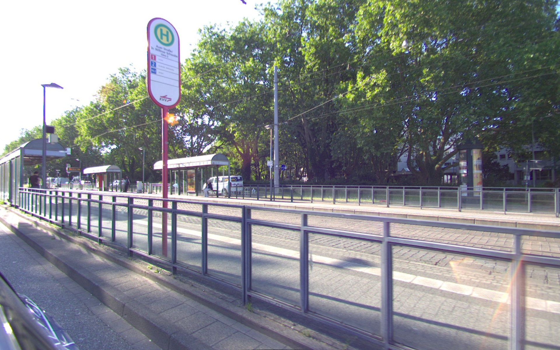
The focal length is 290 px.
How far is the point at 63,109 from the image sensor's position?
243 feet

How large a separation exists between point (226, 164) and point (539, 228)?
1694 cm

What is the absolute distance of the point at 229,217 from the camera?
484 inches

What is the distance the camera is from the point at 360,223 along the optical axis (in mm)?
10592

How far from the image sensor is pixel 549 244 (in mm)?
6810

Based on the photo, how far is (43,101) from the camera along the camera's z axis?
975 cm

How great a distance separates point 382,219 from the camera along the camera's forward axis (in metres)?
10.8

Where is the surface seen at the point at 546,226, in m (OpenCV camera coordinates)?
(7.31, 1.37, 7.86)

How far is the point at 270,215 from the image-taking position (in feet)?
43.2

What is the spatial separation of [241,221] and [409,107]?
17611 millimetres

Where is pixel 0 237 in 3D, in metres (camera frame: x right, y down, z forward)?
(-7.39, 1.66, 7.81)

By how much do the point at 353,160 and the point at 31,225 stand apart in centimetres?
5903

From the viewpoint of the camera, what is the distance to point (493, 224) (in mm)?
8585

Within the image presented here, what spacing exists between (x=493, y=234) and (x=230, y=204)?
12108mm

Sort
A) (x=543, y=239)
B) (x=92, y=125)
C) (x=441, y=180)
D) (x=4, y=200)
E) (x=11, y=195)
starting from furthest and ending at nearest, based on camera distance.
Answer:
(x=92, y=125) > (x=441, y=180) > (x=4, y=200) > (x=11, y=195) > (x=543, y=239)

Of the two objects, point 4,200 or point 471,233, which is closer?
point 471,233

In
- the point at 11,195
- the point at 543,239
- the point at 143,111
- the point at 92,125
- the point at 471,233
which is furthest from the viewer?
the point at 92,125

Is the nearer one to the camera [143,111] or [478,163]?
[478,163]

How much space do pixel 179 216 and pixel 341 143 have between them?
18134 mm

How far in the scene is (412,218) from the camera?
398 inches

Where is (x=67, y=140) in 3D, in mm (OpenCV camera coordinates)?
(-52214, -8163, 72981)

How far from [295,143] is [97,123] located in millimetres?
32771

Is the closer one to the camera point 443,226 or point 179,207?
point 443,226
